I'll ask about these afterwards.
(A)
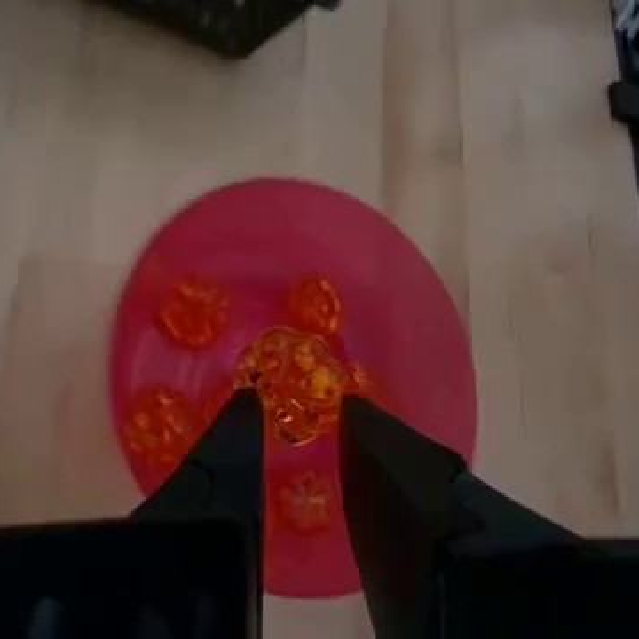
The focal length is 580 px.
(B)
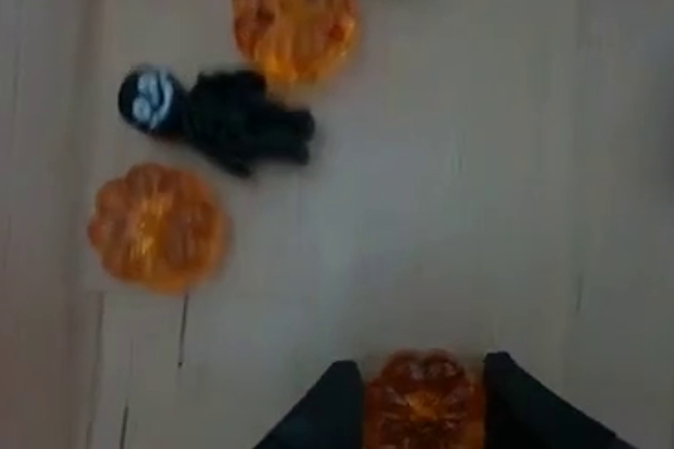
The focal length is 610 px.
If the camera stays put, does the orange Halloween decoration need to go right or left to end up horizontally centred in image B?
right
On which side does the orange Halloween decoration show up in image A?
left
